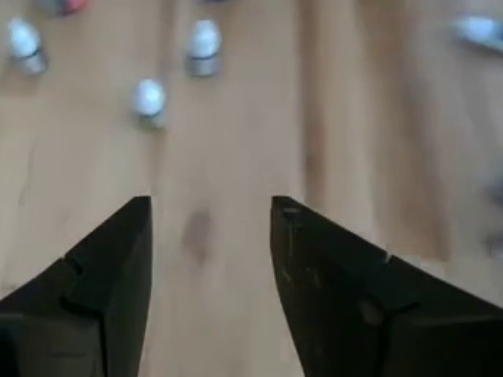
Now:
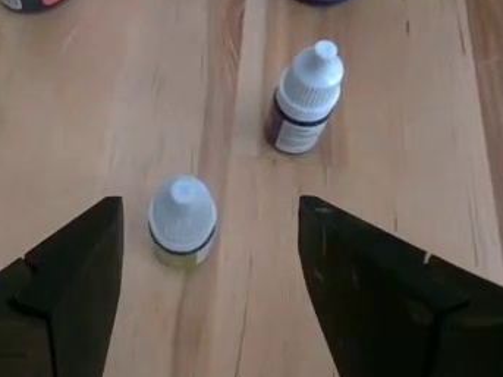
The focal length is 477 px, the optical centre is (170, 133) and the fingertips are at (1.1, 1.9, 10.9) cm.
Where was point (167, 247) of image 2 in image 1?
[141, 112]
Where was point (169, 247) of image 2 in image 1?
[142, 112]
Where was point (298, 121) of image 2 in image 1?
[199, 57]
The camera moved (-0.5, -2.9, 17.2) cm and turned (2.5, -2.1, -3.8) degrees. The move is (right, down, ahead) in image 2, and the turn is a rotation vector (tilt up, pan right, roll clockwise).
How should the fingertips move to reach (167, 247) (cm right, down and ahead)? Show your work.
In image 1: (141, 112)
Lens distortion: small
Without the rotation = (141, 112) rotated by (-2.5, 2.1, 3.8) degrees = (159, 132)
Disparity in y = 132 − 247 = -115 px
Pixels from centre = 132 − 133 = -1 px
Depth = (focal length × move down − pixels from centre × move ahead) ÷ disparity = (477 × (-2.9) − (-1) × 17.2) ÷ (-115) = (-1383.3 − (-17.2)) ÷ (-115) = -1366.1 ÷ (-115) = 11.9 cm
Right of the camera = (x − centre x) × depth ÷ focal length = (167 − 170) × 11.9 ÷ 477 = -0.1 cm
Down from the camera = (y − centre y) × depth ÷ focal length = (247 − 133) × 11.9 ÷ 477 = 2.8 cm
Offset = (right, down, depth) − fingertips = (-0.1, 2.8, 11.9) − (1.1, 1.9, 10.9) = (-1.2, 0.9, 1.0) cm
Would the fingertips close on that exact spot? maybe
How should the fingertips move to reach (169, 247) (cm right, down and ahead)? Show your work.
In image 1: (142, 112)
Lens distortion: small
Without the rotation = (142, 112) rotated by (-2.5, 2.1, 3.8) degrees = (160, 132)
Disparity in y = 132 − 247 = -115 px
Pixels from centre = 132 − 133 = -1 px
Depth = (focal length × move down − pixels from centre × move ahead) ÷ disparity = (477 × (-2.9) − (-1) × 17.2) ÷ (-115) = (-1383.3 − (-17.2)) ÷ (-115) = -1366.1 ÷ (-115) = 11.9 cm
Right of the camera = (x − centre x) × depth ÷ focal length = (169 − 170) × 11.9 ÷ 477 = 0.0 cm
Down from the camera = (y − centre y) × depth ÷ focal length = (247 − 133) × 11.9 ÷ 477 = 2.8 cm
Offset = (right, down, depth) − fingertips = (0.0, 2.8, 11.9) − (1.1, 1.9, 10.9) = (-1.1, 0.9, 1.0) cm
Would the fingertips close on that exact spot? maybe
